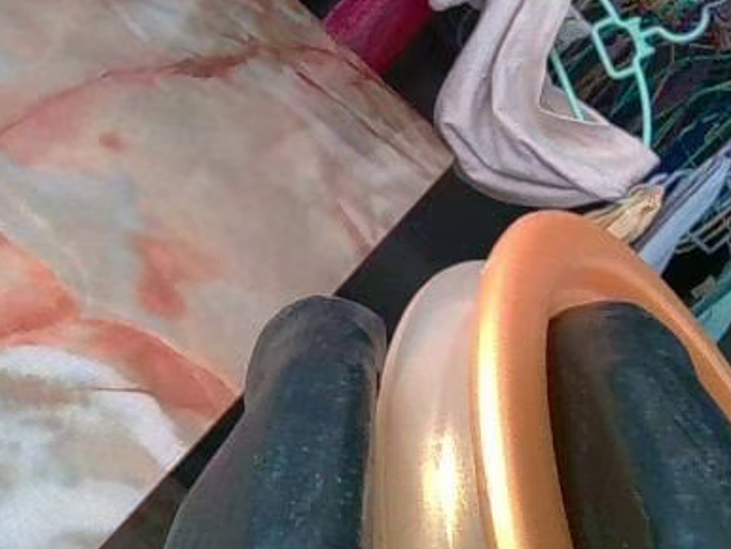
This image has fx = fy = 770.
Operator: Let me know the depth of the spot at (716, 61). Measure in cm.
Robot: 74 centimeters
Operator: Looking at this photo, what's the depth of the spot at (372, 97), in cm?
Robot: 63 centimeters
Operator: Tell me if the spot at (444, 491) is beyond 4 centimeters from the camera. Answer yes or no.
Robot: yes
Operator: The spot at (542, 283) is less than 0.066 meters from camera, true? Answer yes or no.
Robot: no
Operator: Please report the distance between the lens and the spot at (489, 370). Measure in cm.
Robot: 8 centimeters
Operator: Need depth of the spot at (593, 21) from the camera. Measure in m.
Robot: 0.69 meters
